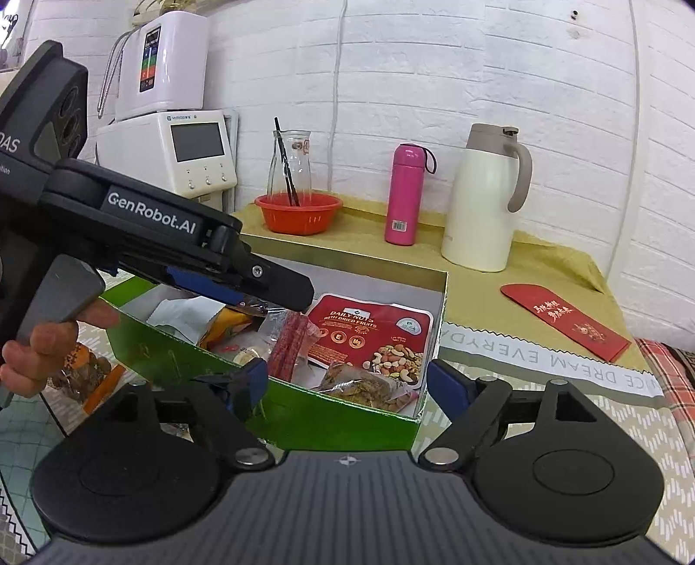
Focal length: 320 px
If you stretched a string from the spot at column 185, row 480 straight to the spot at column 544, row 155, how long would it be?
~69.2cm.
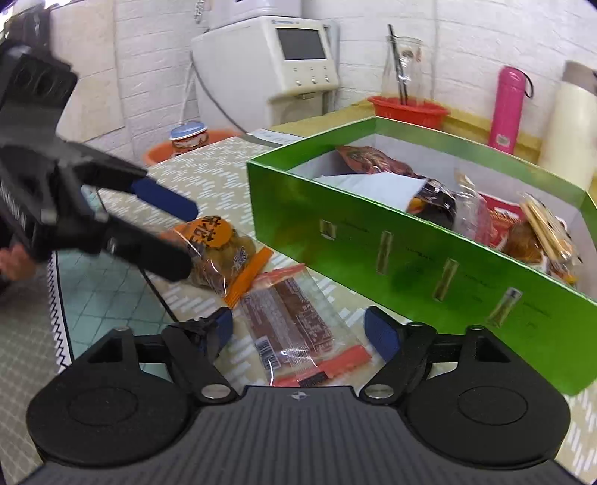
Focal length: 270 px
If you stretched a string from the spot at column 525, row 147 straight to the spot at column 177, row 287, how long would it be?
~67.8cm.
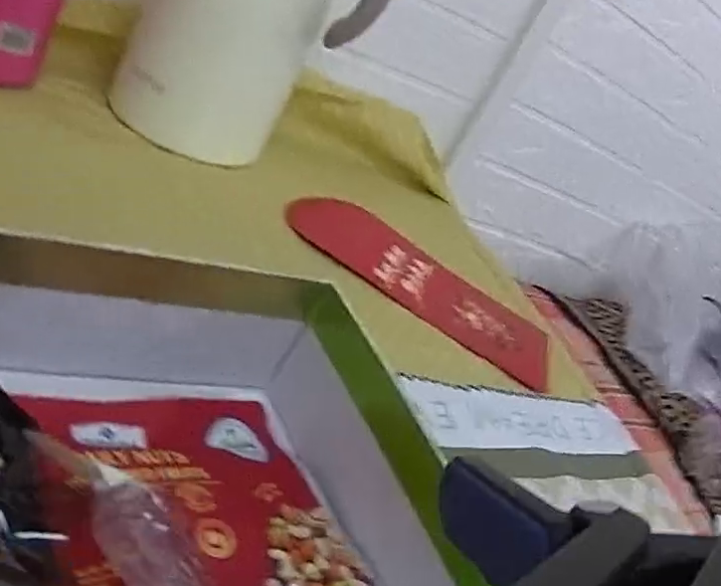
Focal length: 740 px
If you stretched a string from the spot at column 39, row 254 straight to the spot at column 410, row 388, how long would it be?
~23.9cm.
